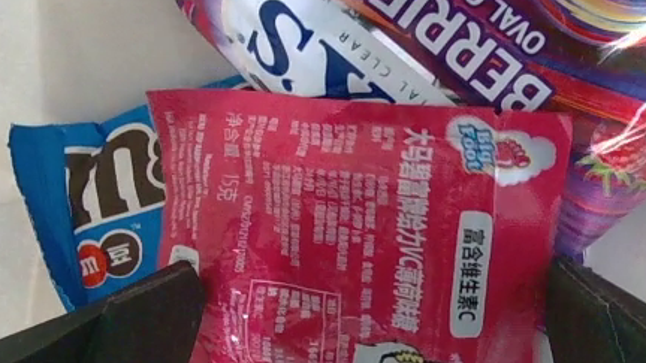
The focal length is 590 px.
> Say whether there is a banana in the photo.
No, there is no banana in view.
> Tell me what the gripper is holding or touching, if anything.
Possibly the pinkish-red packet
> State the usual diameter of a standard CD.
About 12 centimetres
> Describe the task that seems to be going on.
The gripper seems to be picking up a packet from a small pile of packets.
